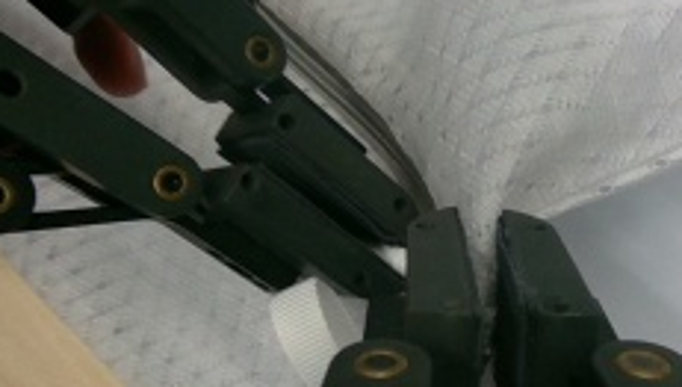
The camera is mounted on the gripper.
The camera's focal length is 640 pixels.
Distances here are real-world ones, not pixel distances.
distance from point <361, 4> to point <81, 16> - 7 centimeters
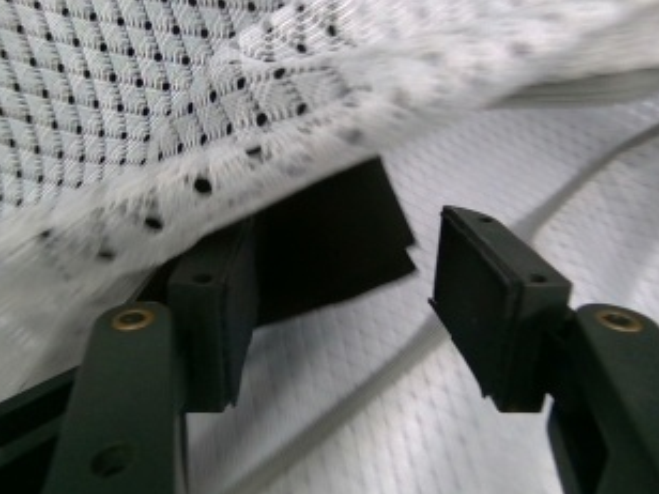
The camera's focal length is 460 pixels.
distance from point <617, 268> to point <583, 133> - 8 centimeters
